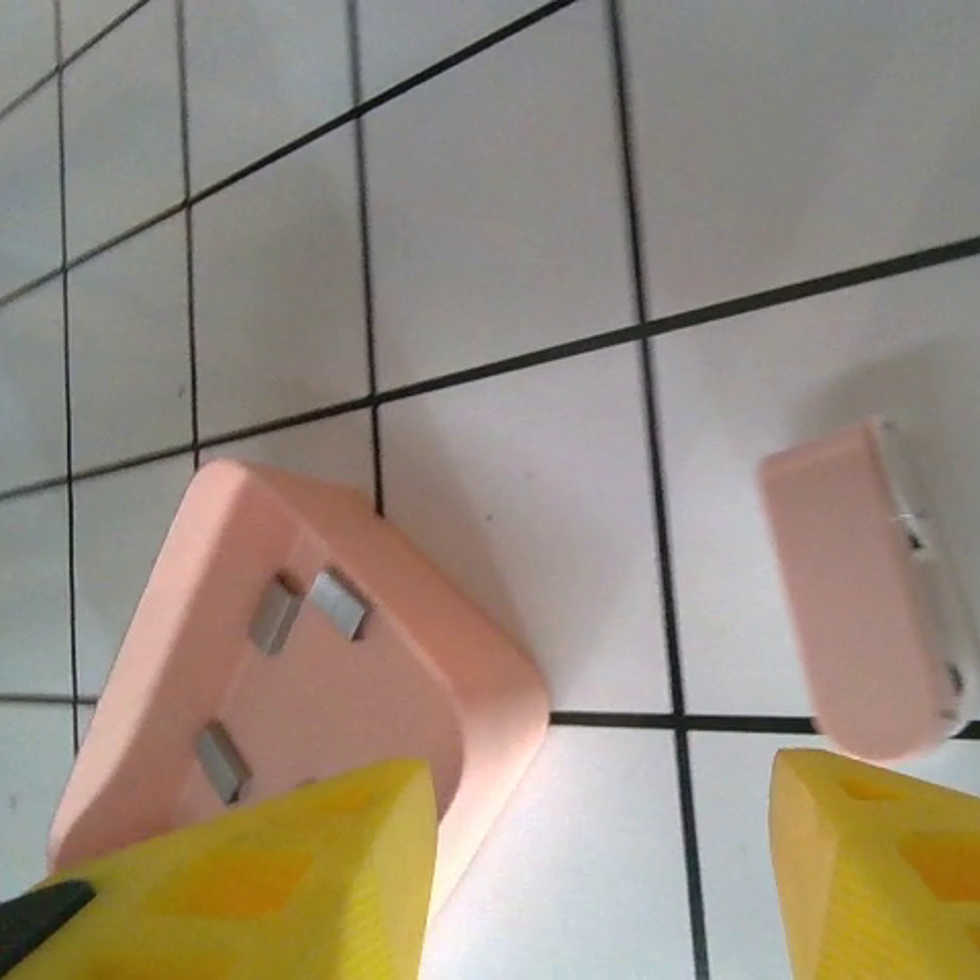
how much to nudge the hand left or right for the short pink plastic stapler at [858, 591]
Round it.
5 centimetres right
Along the approach vector, what's the offset from the TCP to the pink rounded-square plastic tray at [488, 715]? Round it.
8 centimetres
Give the depth of the short pink plastic stapler at [858, 591] relative to the camera. Round it.
14 centimetres
Is the robot's tool lined up with the pink rounded-square plastic tray at [488, 715], allowing 3 centimetres of error?
no
